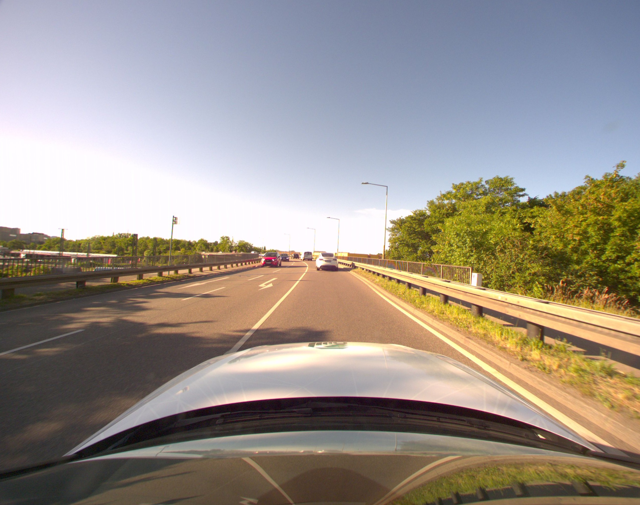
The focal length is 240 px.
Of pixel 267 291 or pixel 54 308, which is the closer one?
pixel 54 308

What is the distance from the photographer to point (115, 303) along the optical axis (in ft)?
23.7

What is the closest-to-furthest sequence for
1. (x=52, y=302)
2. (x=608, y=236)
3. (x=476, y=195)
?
1. (x=52, y=302)
2. (x=608, y=236)
3. (x=476, y=195)

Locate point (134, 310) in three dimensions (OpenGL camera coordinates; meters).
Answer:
(-5.06, -1.56, -6.40)

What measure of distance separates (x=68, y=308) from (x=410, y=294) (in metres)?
9.84

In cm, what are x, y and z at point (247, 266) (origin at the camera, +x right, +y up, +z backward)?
(-817, -160, -2534)

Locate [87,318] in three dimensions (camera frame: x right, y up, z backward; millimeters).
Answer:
(-5548, -1563, -5596)

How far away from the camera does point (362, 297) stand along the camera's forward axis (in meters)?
8.22

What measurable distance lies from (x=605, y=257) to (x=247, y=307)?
13.1 m

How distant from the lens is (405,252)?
919 inches

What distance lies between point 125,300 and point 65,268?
20.7ft

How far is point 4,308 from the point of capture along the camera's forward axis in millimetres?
6404

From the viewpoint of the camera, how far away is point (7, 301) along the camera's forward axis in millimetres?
6704

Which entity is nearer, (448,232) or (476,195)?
(448,232)

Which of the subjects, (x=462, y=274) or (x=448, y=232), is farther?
(x=448, y=232)

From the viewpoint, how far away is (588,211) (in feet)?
32.3

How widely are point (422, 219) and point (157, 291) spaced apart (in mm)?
20533

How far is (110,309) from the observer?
21.3ft

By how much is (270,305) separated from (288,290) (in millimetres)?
2995

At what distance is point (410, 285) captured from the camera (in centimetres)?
956

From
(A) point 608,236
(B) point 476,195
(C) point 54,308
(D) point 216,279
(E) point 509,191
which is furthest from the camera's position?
(B) point 476,195

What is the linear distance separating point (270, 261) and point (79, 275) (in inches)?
672

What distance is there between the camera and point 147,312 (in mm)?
6219
